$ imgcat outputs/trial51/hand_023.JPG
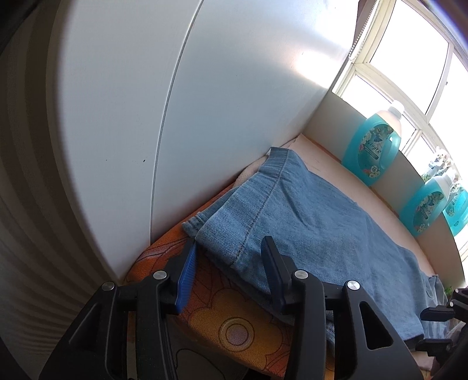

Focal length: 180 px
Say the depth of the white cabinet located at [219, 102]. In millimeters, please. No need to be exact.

It's 90 mm away.

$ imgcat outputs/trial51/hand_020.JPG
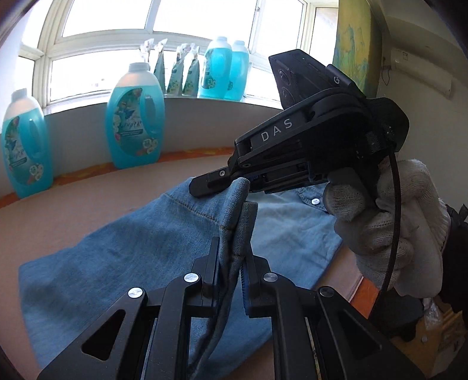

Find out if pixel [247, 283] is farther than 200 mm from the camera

no

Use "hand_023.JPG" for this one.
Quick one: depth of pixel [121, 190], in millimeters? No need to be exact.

62 mm from the camera.

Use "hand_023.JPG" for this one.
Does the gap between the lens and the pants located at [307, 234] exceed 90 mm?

yes

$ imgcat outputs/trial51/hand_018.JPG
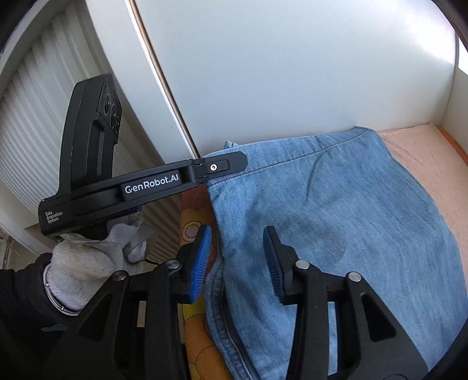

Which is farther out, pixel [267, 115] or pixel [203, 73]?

The more distant is pixel [267, 115].

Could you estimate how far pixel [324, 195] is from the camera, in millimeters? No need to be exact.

That's 123 mm.

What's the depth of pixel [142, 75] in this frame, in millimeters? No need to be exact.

Roughly 111 mm.

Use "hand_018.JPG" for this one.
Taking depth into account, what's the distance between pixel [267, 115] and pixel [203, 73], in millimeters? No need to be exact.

About 72 mm apart.

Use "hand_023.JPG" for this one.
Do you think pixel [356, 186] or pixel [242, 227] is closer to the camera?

Pretty sure it's pixel [242, 227].

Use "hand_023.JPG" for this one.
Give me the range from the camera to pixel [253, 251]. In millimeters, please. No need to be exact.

About 115 mm.

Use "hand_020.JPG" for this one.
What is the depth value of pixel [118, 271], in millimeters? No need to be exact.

Pixel [118, 271] sits about 197 mm away.

